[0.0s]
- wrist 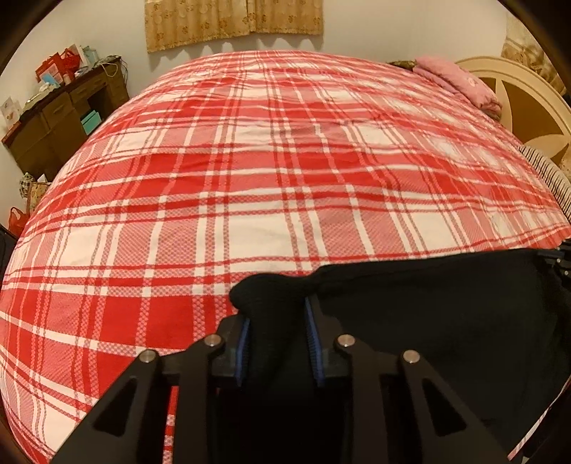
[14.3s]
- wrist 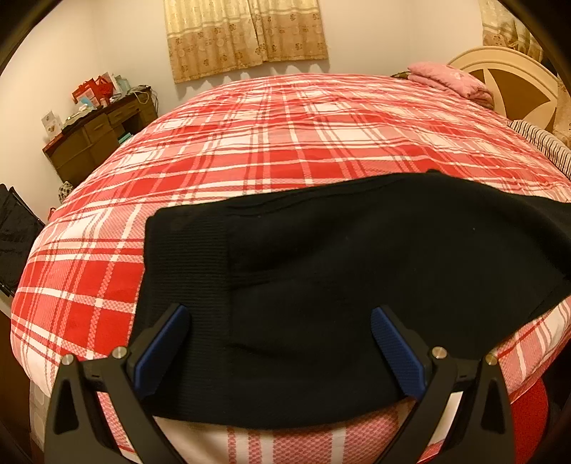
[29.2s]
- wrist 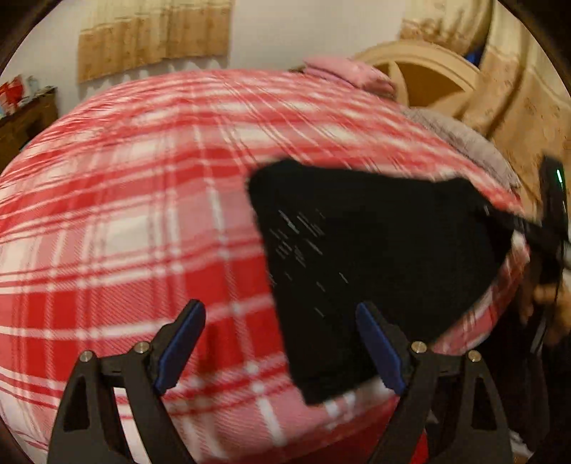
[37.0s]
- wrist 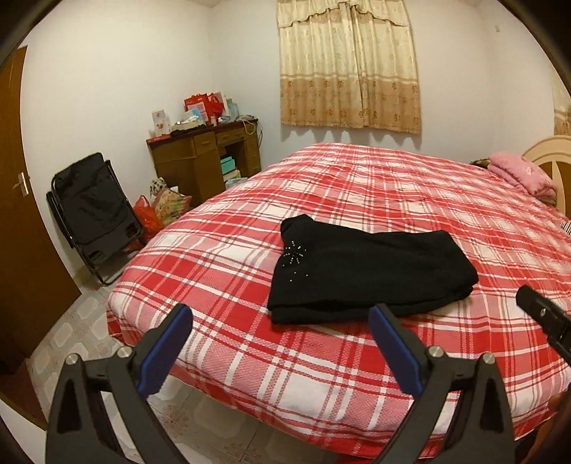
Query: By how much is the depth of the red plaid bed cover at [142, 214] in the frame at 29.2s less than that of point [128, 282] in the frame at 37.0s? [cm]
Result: 13.9 centimeters
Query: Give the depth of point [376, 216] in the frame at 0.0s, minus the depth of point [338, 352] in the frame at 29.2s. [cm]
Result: 5.6 centimeters
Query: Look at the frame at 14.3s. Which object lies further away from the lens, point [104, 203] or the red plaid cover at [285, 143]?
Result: the red plaid cover at [285, 143]
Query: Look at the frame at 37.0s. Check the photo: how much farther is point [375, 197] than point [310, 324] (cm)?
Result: 29.6 centimeters
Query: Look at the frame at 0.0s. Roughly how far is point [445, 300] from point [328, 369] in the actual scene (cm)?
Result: 12.2 centimeters
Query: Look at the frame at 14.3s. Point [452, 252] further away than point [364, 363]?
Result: yes
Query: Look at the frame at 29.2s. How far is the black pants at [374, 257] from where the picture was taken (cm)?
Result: 17.6 centimeters
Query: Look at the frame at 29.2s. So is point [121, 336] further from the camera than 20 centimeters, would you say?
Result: no
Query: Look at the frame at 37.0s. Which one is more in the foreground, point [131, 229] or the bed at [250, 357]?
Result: the bed at [250, 357]
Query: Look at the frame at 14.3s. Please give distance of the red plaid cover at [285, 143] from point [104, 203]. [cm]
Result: 24.4 centimeters
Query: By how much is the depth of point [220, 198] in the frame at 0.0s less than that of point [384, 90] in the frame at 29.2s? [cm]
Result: 92.2 centimeters
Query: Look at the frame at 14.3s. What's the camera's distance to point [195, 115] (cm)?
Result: 42.6 centimeters
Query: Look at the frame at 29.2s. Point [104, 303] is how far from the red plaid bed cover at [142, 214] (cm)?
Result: 8.5 centimeters
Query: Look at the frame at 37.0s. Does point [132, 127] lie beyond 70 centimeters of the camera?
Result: yes
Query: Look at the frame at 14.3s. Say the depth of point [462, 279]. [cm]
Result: 10.7 centimeters
